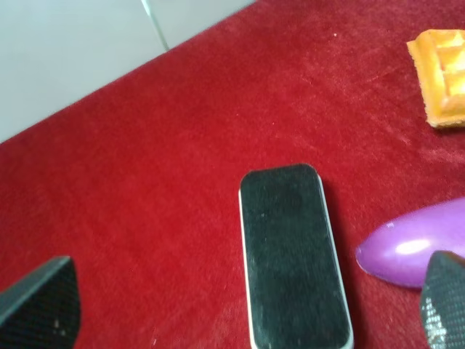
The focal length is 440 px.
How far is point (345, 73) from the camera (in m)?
0.449
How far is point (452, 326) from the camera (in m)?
0.108
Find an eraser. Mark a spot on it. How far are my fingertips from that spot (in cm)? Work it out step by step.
Where the fingertips would meet: at (248, 282), depth ≈ 12.4 cm
Eraser: at (293, 258), depth ≈ 30.1 cm
Ahead = object depth − fingertip depth = 30.1 − 12.4 = 17.7 cm
Right of the fingertips ≈ 3.6 cm
Down from the fingertips ≈ 2.7 cm
Straight-line distance = √(ahead² + right² + down²) = √(17.7² + 3.6² + 2.7²) = 18.3 cm
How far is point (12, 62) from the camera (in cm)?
44.7
